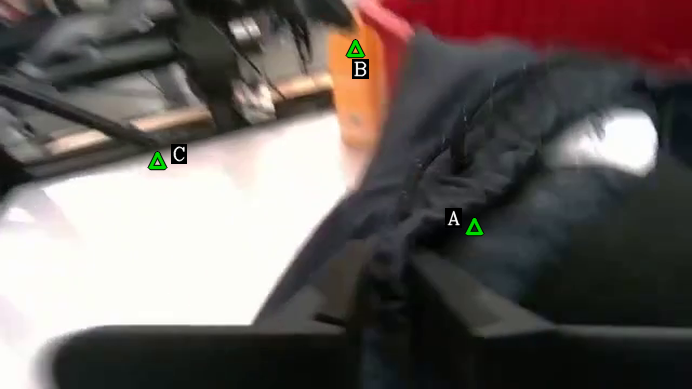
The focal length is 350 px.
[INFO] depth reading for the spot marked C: 59.5 centimetres
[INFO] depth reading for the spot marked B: 44.7 centimetres
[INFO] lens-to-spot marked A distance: 11.6 centimetres
